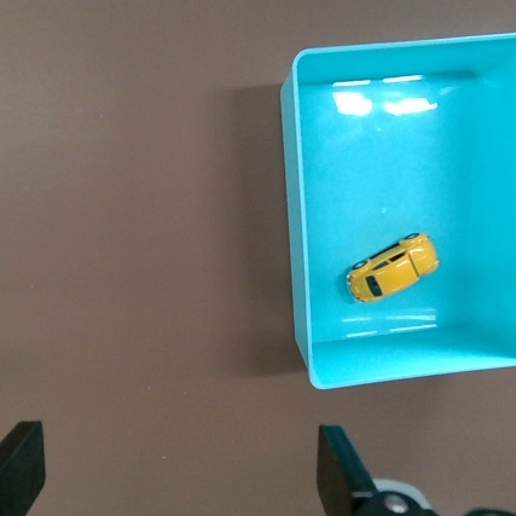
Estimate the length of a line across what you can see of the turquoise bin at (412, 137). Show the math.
Physical size ≈ 31.7 cm
Edges: (415, 41), (435, 374)
Size in pixels = √((435 − 415)² + (374 − 41)²) = 334 px
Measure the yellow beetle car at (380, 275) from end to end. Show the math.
Physical size ≈ 10.5 cm
Edges: (350, 292), (434, 246)
Size in pixels = √((434 − 350)² + (292 − 246)²) = 96 px
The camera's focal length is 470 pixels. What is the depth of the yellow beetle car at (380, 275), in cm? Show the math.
Depth = focal length × physical size / size in pixels = 470 × 10.5 / 96 = 51.4 cm
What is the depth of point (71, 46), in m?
0.483
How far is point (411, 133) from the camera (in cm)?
52.3
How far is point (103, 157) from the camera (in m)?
0.507
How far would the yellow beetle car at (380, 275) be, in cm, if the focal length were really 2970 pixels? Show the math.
Depth = focal length × physical size / size in pixels = 2970 × 10.5 / 96 = 324.8 cm
